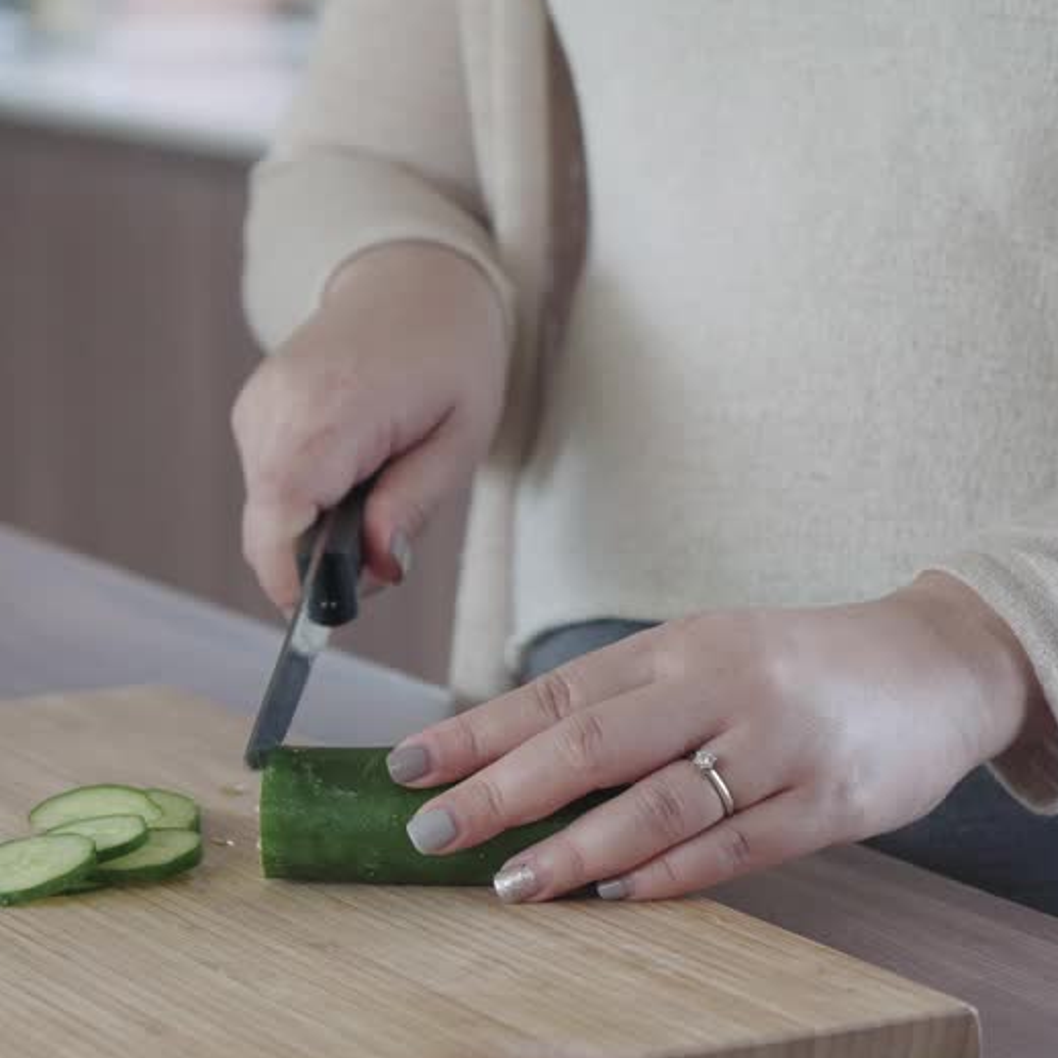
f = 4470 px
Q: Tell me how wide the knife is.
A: Probably around 0.02 m.
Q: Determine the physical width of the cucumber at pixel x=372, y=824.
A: It's about 0.04 m across.
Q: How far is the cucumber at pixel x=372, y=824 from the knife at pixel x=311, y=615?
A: approx 0.19 m
